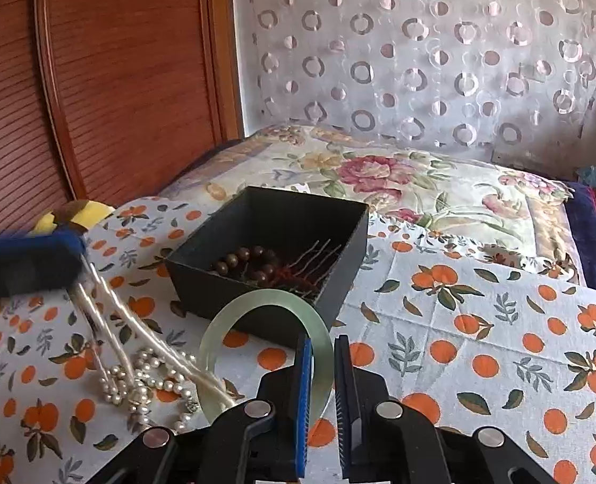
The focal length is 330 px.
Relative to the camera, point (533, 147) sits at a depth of 1558 mm.
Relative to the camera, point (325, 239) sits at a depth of 307 mm.
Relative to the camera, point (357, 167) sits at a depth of 1160 mm.
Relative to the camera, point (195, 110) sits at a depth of 1214 mm.
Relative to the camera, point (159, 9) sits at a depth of 870 mm.
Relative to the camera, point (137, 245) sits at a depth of 367 mm.
